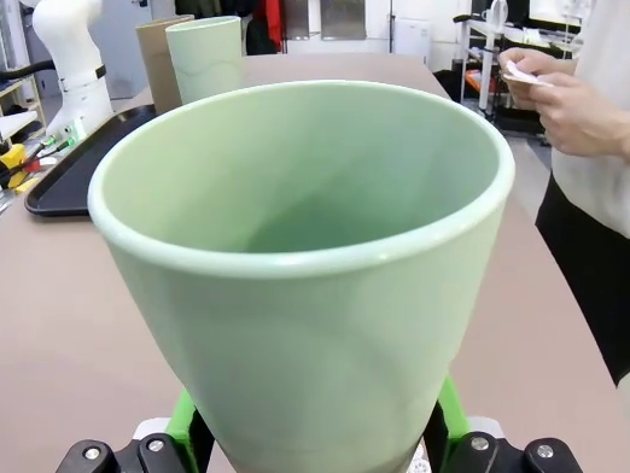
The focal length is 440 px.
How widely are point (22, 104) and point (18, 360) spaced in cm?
352.5

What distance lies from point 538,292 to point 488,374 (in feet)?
0.319

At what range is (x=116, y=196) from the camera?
83mm

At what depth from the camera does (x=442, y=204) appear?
104mm

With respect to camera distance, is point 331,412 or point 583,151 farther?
point 583,151

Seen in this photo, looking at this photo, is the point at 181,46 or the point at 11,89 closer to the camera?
the point at 181,46

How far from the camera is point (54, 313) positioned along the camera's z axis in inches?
11.79

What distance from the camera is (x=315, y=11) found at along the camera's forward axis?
3.779 metres

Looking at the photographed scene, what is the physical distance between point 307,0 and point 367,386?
4.276 meters

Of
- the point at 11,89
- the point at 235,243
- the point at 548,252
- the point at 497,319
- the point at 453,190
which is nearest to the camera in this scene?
the point at 453,190

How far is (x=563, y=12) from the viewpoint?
2.266 metres

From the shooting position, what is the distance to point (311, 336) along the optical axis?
6.2 centimetres

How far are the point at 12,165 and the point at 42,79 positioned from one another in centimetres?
449.9

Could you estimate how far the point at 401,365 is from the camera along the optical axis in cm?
7.2

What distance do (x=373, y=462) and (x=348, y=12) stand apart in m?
4.289

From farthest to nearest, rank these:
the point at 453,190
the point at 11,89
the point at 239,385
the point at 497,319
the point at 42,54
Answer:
1. the point at 42,54
2. the point at 11,89
3. the point at 497,319
4. the point at 453,190
5. the point at 239,385

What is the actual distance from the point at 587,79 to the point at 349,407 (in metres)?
0.613

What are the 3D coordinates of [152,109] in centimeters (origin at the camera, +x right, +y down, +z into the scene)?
(-27.1, -21.7, 67.9)

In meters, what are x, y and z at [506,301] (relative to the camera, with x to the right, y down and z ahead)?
(0.141, 0.046, 0.298)

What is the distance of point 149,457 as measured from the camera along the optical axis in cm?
9.0

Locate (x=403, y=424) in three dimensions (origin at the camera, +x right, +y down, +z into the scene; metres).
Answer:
(0.020, 0.041, 0.088)

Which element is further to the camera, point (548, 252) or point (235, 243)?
point (548, 252)

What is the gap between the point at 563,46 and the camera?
243.7 cm
